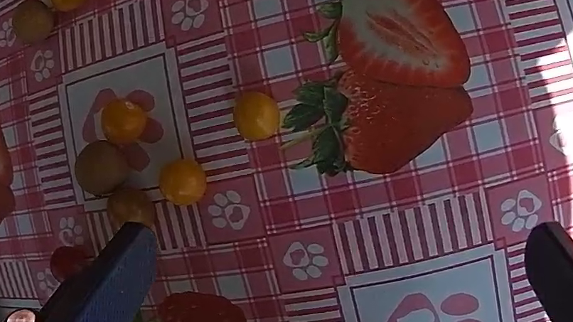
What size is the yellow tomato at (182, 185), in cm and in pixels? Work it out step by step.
Actual size ≈ 2.0 cm
Opposite edges: (182, 159), (182, 205)
Size in pixels = 205 − 159 = 46 px
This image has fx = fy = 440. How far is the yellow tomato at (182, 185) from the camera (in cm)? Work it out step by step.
Distance from the camera = focal length × actual size / size in pixels = 440 × 2.0 / 46 = 19.1 cm
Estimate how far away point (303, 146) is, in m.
0.187
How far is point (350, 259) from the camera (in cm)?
18.2
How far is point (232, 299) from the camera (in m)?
0.185
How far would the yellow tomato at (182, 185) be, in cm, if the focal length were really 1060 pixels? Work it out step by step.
Distance from the camera = focal length × actual size / size in pixels = 1060 × 2.0 / 46 = 46.1 cm
